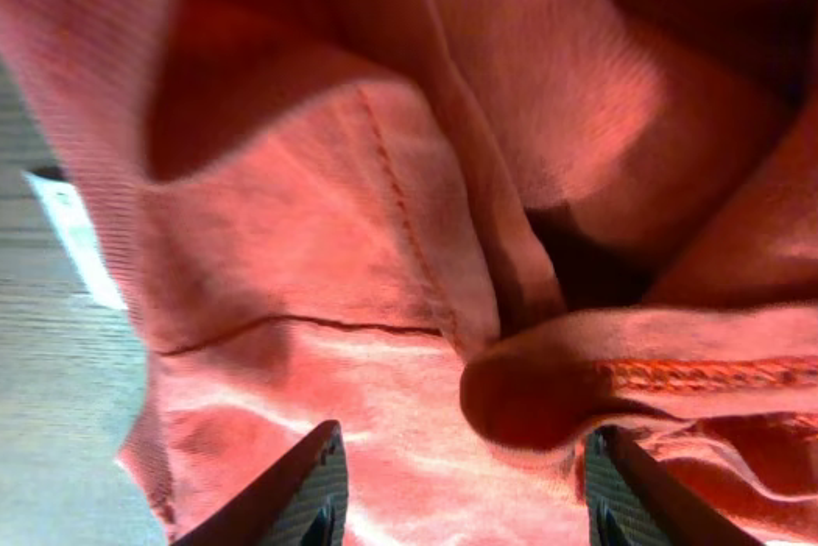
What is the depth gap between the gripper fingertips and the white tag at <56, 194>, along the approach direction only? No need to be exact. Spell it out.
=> Twenty millimetres.
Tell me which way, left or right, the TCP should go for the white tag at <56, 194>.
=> Left.
